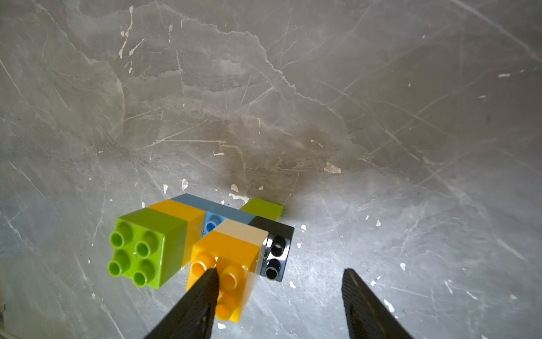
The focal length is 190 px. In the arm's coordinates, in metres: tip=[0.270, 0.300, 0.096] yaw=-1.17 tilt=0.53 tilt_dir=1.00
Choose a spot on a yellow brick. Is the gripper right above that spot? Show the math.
Yellow brick: at (232, 252)
Going straight down, the gripper lands at: (309, 224)
Gap right in the image ≈ -0.024 m
Gap up in the image ≈ 0.011 m (as if seen from straight overhead; perspective puts the point's pixel below the landing spot)
Image right, in the arm's axes = (cos(yaw), sin(yaw)) = (cos(-1.17), sin(-1.17)) = (0.390, -0.921)
Image up, in the arm's axes = (-sin(yaw), cos(yaw)) = (0.921, 0.390)
Move = gap right × image right + gap up × image up = -0.024 × (0.390, -0.921) + 0.011 × (0.921, 0.390) = (0.001, 0.026) m
Target = tip + move = (0.270, 0.300) + (0.001, 0.026) = (0.271, 0.326) m
Distance to move = √(0.001² + 0.026²) = 0.026 m
Lined up (within 0.02 m)? 0.026 ≥ 0.02, so no
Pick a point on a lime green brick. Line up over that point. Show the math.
Lime green brick: at (140, 249)
Going straight down, the gripper lands at: (309, 224)
Gap right in the image ≈ -0.077 m
Gap up in the image ≈ 0.009 m (as if seen from straight overhead; perspective puts the point's pixel below the landing spot)
Image right, in the arm's axes = (cos(yaw), sin(yaw)) = (cos(-1.17), sin(-1.17)) = (0.390, -0.921)
Image up, in the arm's axes = (-sin(yaw), cos(yaw)) = (0.921, 0.390)
Move = gap right × image right + gap up × image up = -0.077 × (0.390, -0.921) + 0.009 × (0.921, 0.390) = (-0.022, 0.074) m
Target = tip + move = (0.270, 0.300) + (-0.022, 0.074) = (0.248, 0.374) m
Distance to move = √((-0.022)² + 0.074²) = 0.077 m
Lined up to begin with (within 0.02 m)? 0.077 ≥ 0.02, so no
